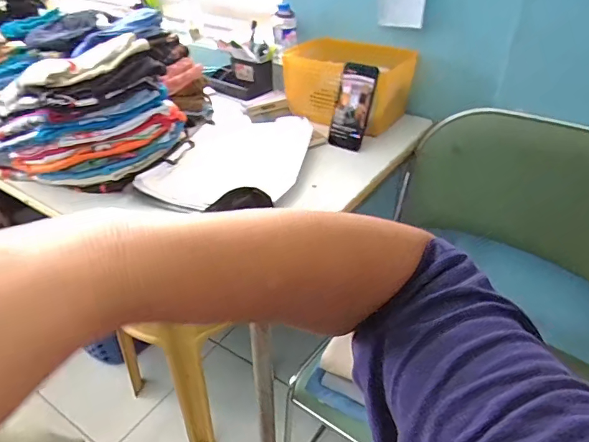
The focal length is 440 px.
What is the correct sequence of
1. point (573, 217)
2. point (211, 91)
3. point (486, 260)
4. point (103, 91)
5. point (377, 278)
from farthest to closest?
point (211, 91)
point (486, 260)
point (573, 217)
point (103, 91)
point (377, 278)

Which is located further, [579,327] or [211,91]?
[211,91]

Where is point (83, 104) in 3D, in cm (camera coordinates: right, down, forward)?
(-31.8, -17.5, 66.1)

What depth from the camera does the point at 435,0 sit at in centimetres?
85.3

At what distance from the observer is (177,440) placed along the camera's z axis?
1106mm

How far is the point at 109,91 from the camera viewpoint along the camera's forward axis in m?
0.696

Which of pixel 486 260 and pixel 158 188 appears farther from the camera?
pixel 486 260

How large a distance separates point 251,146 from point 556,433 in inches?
29.66

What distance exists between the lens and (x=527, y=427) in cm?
18.6

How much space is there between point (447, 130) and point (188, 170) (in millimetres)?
547

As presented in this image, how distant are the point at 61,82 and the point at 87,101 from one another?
0.150 feet

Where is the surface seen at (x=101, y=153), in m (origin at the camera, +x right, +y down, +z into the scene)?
(-0.308, -0.108, 0.703)

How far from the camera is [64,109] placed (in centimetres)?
63.8

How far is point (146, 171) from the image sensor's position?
31.36 inches

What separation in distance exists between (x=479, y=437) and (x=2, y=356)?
0.632ft

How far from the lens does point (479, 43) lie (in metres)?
0.814

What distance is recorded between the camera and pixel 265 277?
211mm

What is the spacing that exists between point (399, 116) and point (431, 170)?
14.8 cm

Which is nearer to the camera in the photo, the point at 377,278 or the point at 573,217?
the point at 377,278

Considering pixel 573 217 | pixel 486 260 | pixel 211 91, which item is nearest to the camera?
pixel 573 217

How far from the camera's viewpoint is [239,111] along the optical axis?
3.434ft

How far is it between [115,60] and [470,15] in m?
0.633

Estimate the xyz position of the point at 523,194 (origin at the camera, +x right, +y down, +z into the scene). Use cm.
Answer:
(46.8, -5.4, 89.6)
